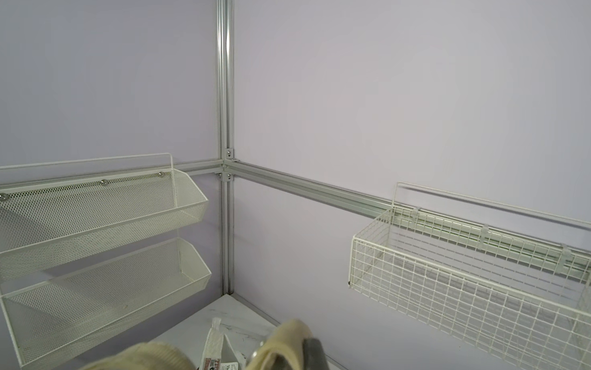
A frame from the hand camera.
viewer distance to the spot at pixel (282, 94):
62.6 cm
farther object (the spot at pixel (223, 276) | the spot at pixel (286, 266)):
the spot at pixel (223, 276)
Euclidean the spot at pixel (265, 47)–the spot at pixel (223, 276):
63.8 cm
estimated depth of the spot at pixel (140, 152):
60.4 cm
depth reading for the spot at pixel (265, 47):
63.7 cm
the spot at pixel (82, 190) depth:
51.4 cm
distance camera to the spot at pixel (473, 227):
40.8 cm
